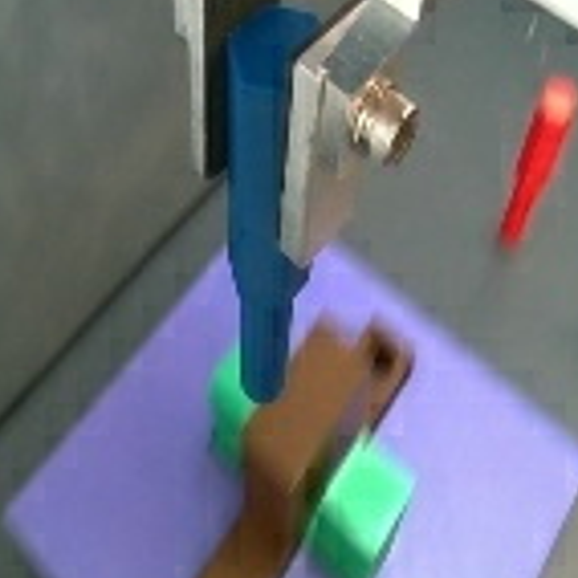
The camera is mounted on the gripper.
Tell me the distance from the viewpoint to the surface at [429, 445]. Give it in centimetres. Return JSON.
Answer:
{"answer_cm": 36.3}
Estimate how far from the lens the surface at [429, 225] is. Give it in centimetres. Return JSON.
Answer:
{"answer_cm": 50.6}
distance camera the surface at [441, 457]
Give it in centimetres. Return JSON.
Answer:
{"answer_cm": 36.0}
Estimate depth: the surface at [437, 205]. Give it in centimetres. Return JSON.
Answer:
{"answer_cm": 51.5}
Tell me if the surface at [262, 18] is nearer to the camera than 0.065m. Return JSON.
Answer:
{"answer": false}
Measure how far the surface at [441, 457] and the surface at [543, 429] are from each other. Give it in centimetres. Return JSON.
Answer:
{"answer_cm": 6.0}
